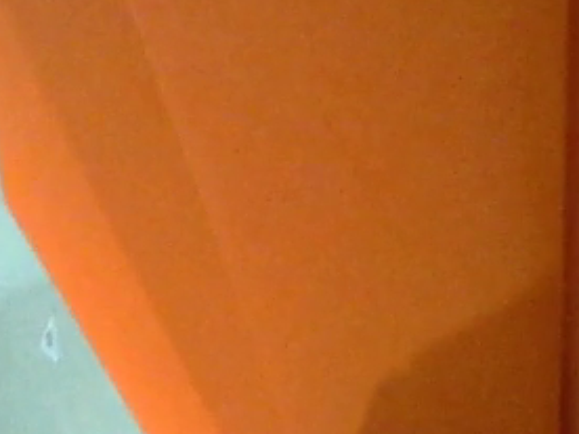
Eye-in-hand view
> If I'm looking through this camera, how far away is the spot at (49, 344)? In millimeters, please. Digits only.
134
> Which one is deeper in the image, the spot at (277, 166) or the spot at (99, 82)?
spot at (99, 82)
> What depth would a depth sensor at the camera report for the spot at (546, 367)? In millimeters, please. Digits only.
60
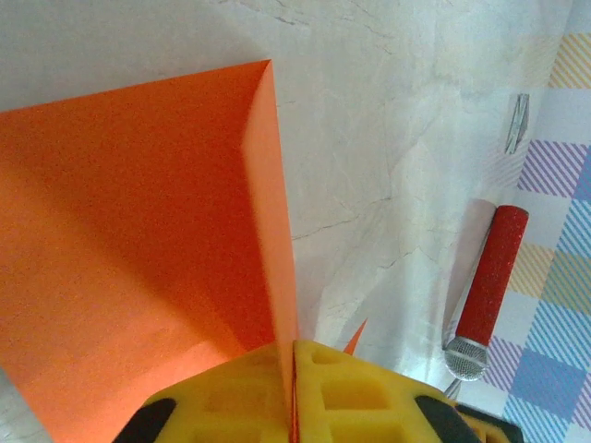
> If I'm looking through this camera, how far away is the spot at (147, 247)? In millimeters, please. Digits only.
100
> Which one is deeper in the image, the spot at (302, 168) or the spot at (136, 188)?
spot at (302, 168)
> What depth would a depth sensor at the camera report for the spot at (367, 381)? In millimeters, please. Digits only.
70
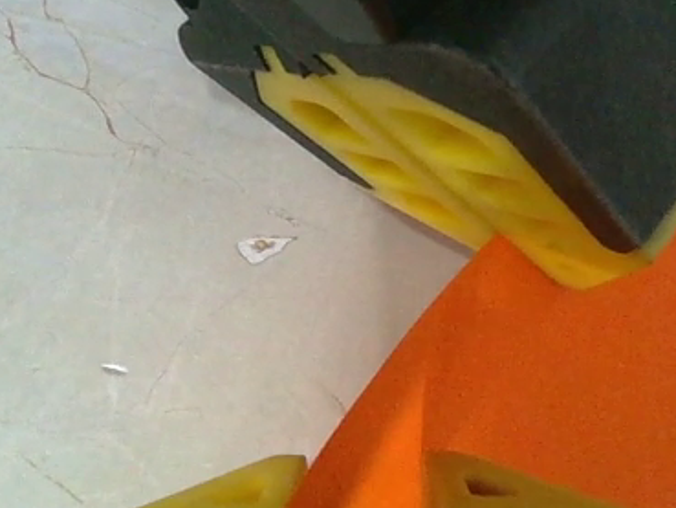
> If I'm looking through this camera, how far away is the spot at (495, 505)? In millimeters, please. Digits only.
75
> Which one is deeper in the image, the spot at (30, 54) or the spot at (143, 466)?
spot at (30, 54)
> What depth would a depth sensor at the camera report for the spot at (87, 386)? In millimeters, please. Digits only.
127
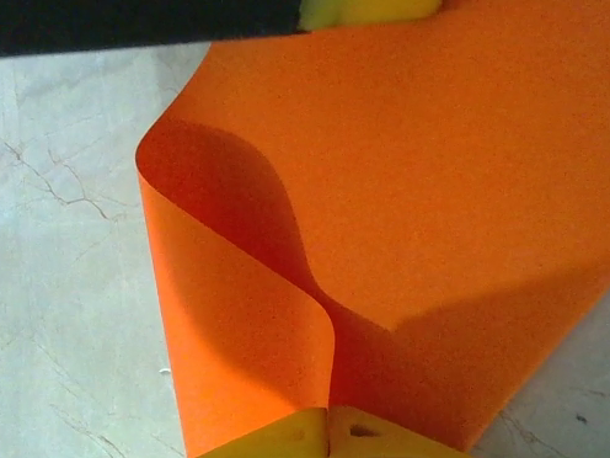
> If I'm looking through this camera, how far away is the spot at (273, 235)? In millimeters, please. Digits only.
102
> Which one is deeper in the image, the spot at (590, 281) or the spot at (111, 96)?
spot at (111, 96)
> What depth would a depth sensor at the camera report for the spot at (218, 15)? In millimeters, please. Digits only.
52
